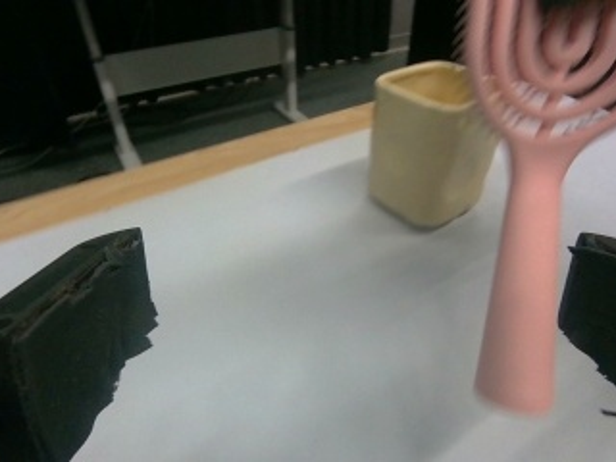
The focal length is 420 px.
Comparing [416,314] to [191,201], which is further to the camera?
[191,201]

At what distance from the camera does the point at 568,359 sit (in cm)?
25.6

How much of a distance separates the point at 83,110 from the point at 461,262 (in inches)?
67.76

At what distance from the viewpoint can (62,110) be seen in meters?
1.464

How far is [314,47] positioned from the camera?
2343mm

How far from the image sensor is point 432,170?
31.2 centimetres

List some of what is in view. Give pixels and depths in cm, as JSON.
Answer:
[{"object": "cream cup", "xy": [426, 145], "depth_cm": 30.3}]

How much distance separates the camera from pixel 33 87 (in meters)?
1.411

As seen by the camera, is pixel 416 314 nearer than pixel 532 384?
No

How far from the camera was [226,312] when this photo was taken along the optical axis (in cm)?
28.8

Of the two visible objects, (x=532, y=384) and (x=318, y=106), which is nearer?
(x=532, y=384)

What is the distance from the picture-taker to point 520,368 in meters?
0.149

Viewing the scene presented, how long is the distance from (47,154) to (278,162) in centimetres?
164.5

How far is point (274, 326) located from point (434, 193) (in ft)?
0.521

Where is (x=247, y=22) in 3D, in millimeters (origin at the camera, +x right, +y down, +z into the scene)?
(-251, -865, 1730)

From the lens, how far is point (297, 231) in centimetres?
35.4

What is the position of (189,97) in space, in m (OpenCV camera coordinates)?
(-0.607, -0.687, 2.154)

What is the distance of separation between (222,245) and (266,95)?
6.480ft
